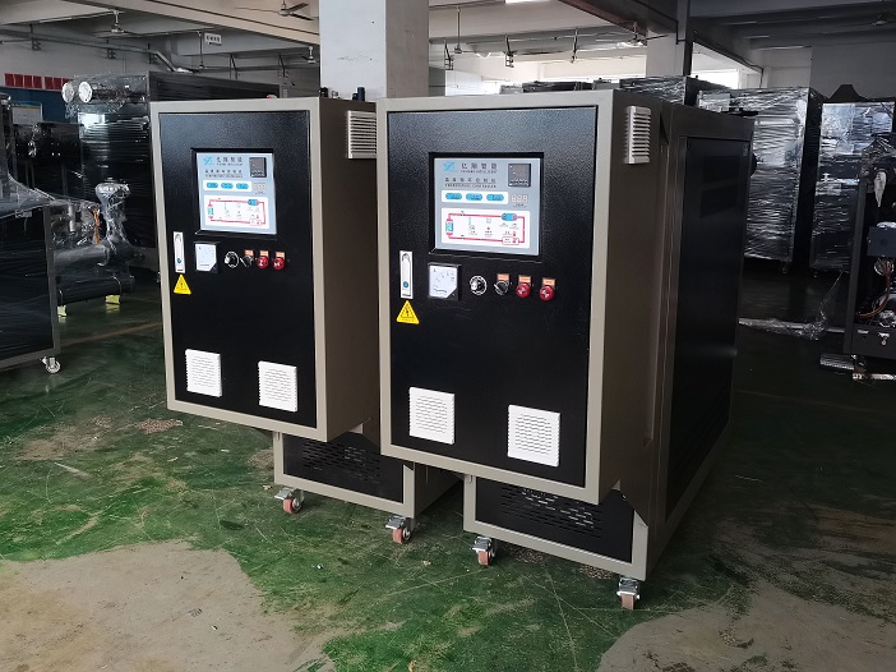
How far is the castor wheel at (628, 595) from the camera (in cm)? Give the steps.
Opposite edges: (628, 577), (628, 610)
True span ≈ 9.0 cm
Apparent span = 610 - 577 = 33 px
Focal length ≈ 770 px
Distance = focal length × true span / apparent span = 770 × 9.0 / 33 = 210.0 cm
